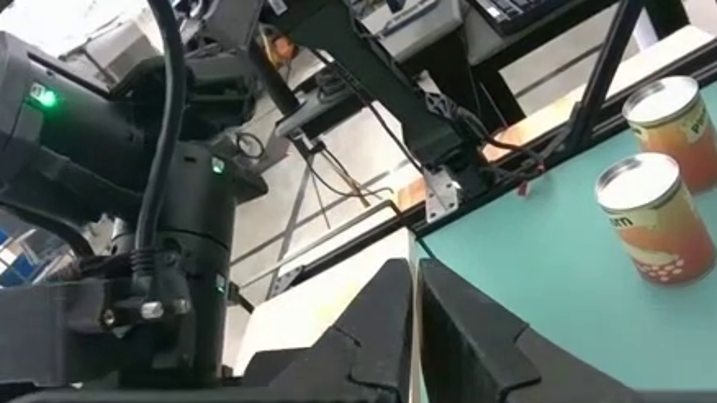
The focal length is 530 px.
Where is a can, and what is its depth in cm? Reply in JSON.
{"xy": [645, 202], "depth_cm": 41.7}
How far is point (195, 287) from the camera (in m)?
0.230
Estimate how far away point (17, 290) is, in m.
0.169
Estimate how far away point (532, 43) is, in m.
1.005
